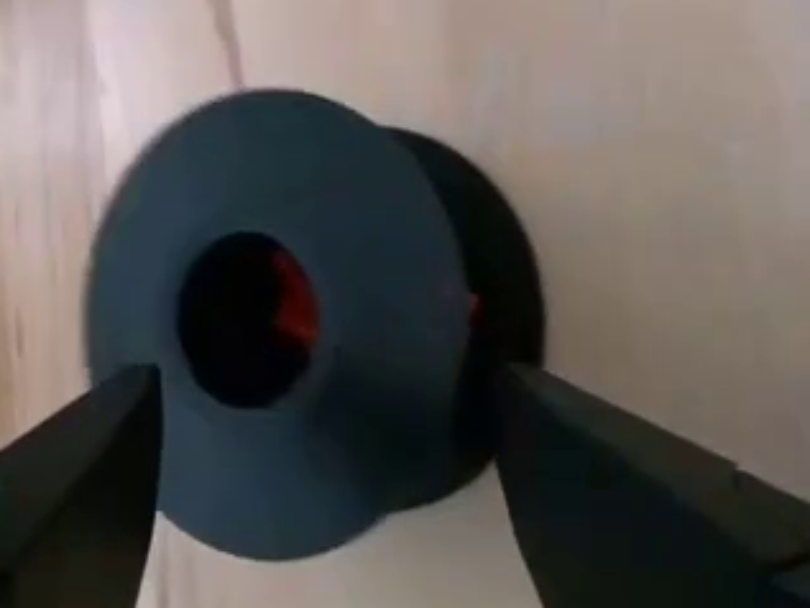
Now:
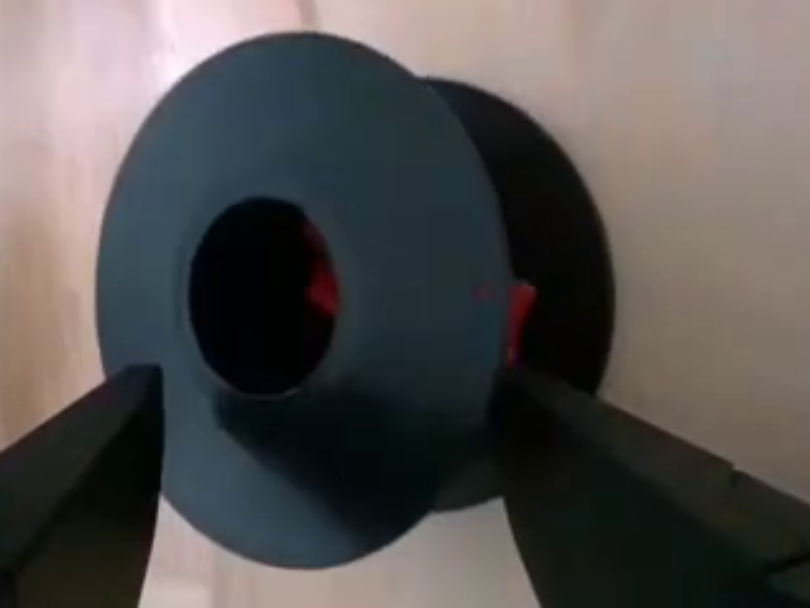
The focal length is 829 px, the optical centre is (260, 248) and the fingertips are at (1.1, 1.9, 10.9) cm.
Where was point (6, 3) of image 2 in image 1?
out of view
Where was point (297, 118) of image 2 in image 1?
[275, 162]
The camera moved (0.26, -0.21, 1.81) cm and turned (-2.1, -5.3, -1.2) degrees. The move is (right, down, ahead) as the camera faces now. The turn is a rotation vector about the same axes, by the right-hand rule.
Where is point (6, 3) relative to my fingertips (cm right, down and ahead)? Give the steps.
Same point in image 1: out of view, so can't triangulate
Depth: about 22.5 cm
Right of the camera = (x - centre x) * depth / focal length = (6 - 260) * 22.5 / 829 = -6.9 cm
Down from the camera = (y - centre y) * depth / focal length = (3 - 248) * 22.5 / 829 = -6.6 cm
Offset = (right, down, depth) - fingertips = (-6.9, -6.6, 22.5) - (1.1, 1.9, 10.9) = (-8.0, -8.5, 11.6) cm
Would the fingertips close on that exact spot? no
